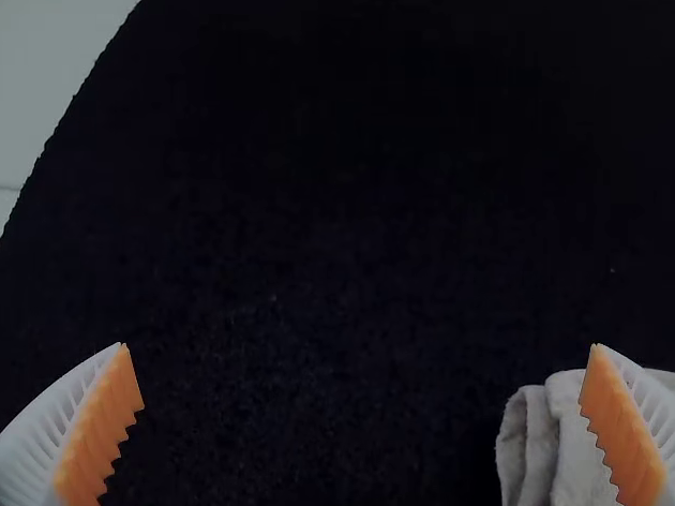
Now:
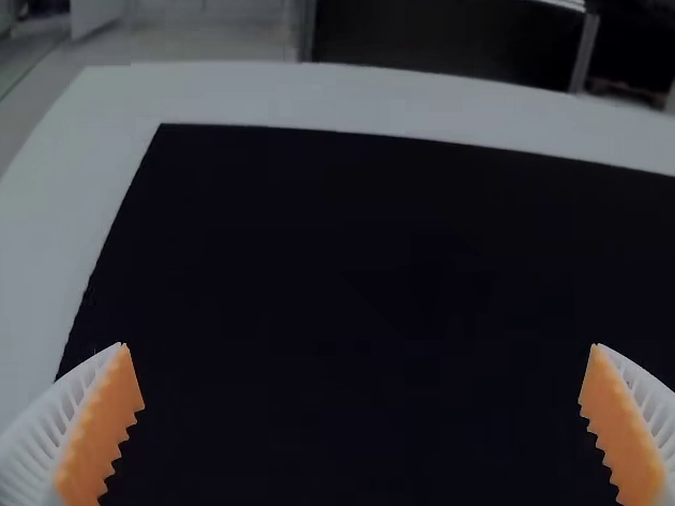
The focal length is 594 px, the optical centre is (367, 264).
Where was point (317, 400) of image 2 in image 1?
[429, 73]
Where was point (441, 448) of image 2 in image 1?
[572, 147]
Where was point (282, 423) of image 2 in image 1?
[386, 89]
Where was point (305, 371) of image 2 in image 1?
[416, 46]
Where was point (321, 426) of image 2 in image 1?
[434, 97]
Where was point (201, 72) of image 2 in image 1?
out of view
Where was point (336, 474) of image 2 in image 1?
[451, 148]
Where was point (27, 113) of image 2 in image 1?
out of view
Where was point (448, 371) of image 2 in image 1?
[574, 78]
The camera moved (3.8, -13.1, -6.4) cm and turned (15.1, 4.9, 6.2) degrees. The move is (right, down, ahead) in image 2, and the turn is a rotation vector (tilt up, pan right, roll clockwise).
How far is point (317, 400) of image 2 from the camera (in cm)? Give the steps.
Match in image 1: (429, 73)
Lens distortion: too large to triangulate
Estimated depth ≈ 44.8 cm
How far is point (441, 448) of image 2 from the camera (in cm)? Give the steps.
Match in image 1: (572, 147)
Lens distortion: too large to triangulate
Estimated depth ≈ 42.7 cm
